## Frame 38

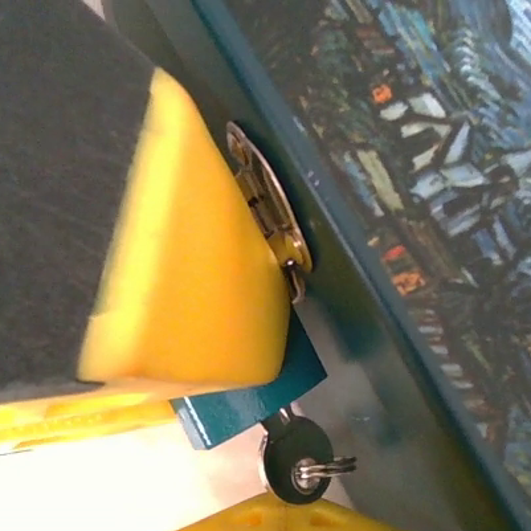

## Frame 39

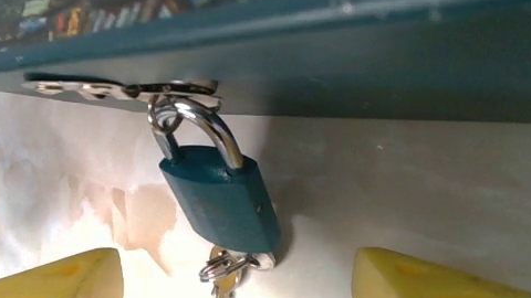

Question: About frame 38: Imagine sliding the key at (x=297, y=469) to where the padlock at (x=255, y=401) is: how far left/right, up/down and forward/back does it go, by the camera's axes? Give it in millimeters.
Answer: 6 mm left, 11 mm up and 5 mm back

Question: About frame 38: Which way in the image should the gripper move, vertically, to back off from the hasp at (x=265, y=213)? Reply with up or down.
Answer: Down

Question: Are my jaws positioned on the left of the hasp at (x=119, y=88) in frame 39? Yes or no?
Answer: No

